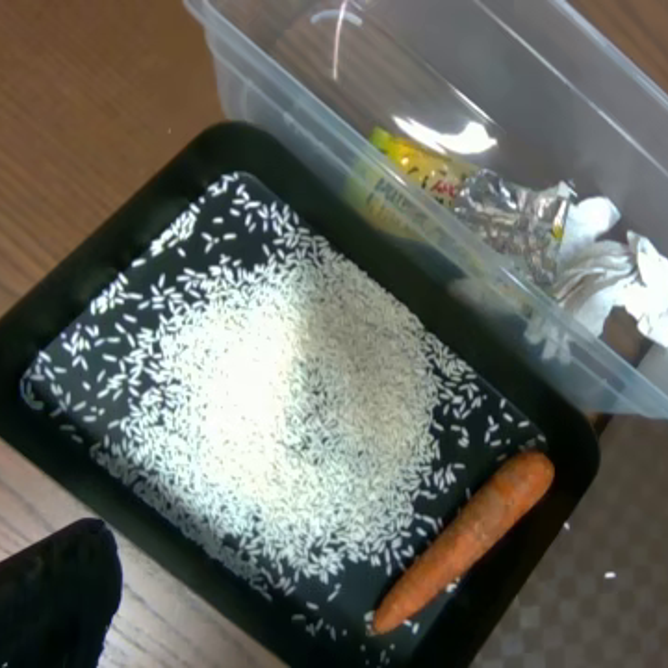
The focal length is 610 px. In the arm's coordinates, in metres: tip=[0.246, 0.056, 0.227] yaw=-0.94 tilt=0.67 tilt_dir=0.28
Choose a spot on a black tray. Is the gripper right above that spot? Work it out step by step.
Black tray: pixel (232, 149)
Where the gripper would land: (277, 469)
Offset right in the image: about -0.032 m
Offset up in the image: about 0.168 m
Image right, in the arm's axes = (cos(yaw), sin(yaw)) = (cos(-0.94), sin(-0.94)) = (0.590, -0.808)
Image up, in the arm's axes = (-sin(yaw), cos(yaw)) = (0.808, 0.590)
Move = offset right * image right + offset up * image up = -0.032 * (0.590, -0.808) + 0.168 * (0.808, 0.590) = (0.117, 0.125) m
Target = tip + move = (0.246, 0.056) + (0.117, 0.125) = (0.363, 0.181) m
Distance to move = sqrt(0.117^2 + 0.125^2) = 0.171 m
Lined up (within 0.02 m)? 0.171 >= 0.02, so no
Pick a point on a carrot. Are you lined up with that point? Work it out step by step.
Carrot: pixel (516, 485)
Where the gripper would land: (277, 469)
Offset right in the image: about 0.125 m
Offset up in the image: about -0.007 m
Image right, in the arm's axes = (cos(yaw), sin(yaw)) = (cos(-0.94), sin(-0.94)) = (0.590, -0.808)
Image up, in the arm's axes = (-sin(yaw), cos(yaw)) = (0.808, 0.590)
Move = offset right * image right + offset up * image up = 0.125 * (0.590, -0.808) + (-0.007) * (0.808, 0.590) = (0.068, -0.105) m
Target = tip + move = (0.246, 0.056) + (0.068, -0.105) = (0.314, -0.049) m
Distance to move = sqrt(0.068^2 + (-0.105)^2) = 0.125 m
Lined up (within 0.02 m)? 0.125 >= 0.02, so no
